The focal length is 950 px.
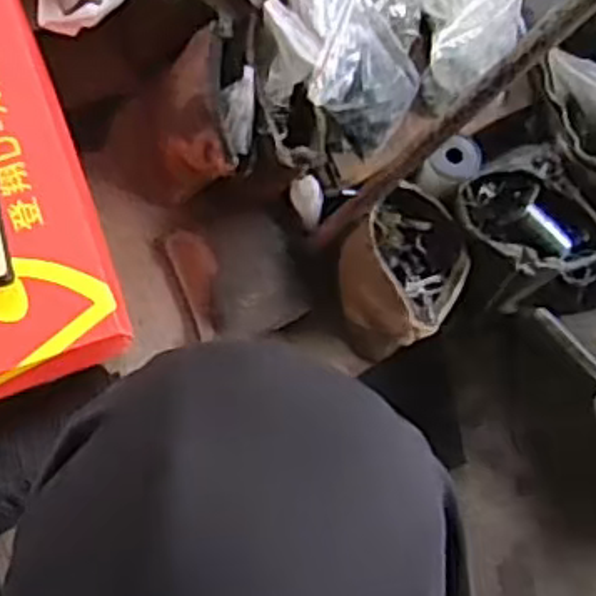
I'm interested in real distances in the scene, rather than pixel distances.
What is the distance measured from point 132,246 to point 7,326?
0.16 m

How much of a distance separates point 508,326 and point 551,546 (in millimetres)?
171

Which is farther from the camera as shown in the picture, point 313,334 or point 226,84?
point 313,334

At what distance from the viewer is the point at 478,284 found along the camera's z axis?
0.72 m

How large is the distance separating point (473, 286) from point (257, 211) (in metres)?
0.17

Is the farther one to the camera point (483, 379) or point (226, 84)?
point (483, 379)

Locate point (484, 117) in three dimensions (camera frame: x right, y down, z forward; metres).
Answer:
(0.134, -0.130, 0.698)

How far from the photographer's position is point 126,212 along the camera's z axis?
73.3 cm

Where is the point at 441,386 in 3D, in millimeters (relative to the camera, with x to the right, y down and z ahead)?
(108, 67, 721)

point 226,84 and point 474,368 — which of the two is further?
point 474,368

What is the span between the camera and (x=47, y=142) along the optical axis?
0.62 metres

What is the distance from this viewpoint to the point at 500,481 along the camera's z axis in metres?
0.72

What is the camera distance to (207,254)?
710 millimetres

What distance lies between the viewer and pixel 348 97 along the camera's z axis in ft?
2.07

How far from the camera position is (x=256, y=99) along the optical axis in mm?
636

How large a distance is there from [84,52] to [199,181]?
0.15m

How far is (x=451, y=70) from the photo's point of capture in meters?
0.67

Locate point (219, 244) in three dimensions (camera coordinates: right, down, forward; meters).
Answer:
(-0.059, -0.040, 0.708)

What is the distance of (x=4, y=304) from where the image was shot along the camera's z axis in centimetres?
59.3

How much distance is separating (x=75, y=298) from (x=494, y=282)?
31.2cm
